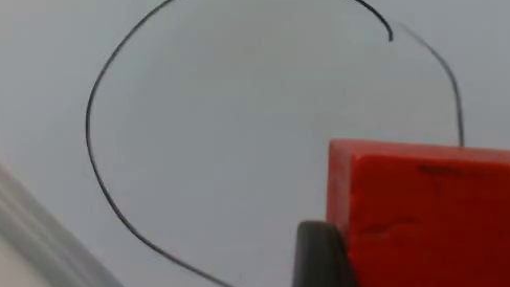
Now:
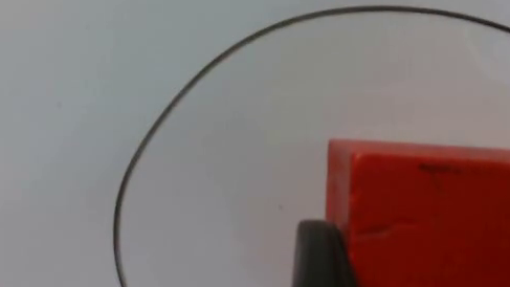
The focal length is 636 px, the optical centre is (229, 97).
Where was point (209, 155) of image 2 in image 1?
[150, 86]
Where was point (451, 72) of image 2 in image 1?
[295, 32]
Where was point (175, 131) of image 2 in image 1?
[128, 72]
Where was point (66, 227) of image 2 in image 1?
[60, 133]
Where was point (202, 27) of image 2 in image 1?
[145, 8]
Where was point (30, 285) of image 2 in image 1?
[38, 170]
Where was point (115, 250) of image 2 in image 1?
[91, 147]
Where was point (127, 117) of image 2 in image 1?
[98, 64]
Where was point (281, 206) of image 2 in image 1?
[194, 116]
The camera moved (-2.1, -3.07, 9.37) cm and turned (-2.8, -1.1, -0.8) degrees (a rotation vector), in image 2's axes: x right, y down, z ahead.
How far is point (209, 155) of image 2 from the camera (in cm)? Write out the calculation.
Same point in image 1: (150, 86)
Lens distortion: small
With the camera's turn undone = (150, 86) rotated by (2.8, 1.1, 0.8) degrees = (163, 54)
Disparity in y = 54 − 155 = -101 px
Pixels from centre = 54 − 97 = -43 px
Depth = (focal length × move down − pixels from centre × move ahead) ÷ disparity = (636 × (-3.07) − (-43) × 9.37) ÷ (-101) = (-1952.52 − (-402.91)) ÷ (-101) = -1549.61 ÷ (-101) = 15.3 cm
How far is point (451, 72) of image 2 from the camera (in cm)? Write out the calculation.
Same point in image 1: (295, 32)
Lens distortion: small
With the camera's turn undone = (295, 32) rotated by (2.8, 1.1, 0.8) degrees = (309, 1)
Disparity in x = 309 − 451 = -142 px
Pixels from centre = 309 − 229 = 80 px
Depth = (focal length × move right − pixels from centre × move ahead) ÷ disparity = (636 × (-2.1) − 80 × 9.37) ÷ (-142) = (-1335.6 − 749.6) ÷ (-142) = -2085.2 ÷ (-142) = 14.7 cm
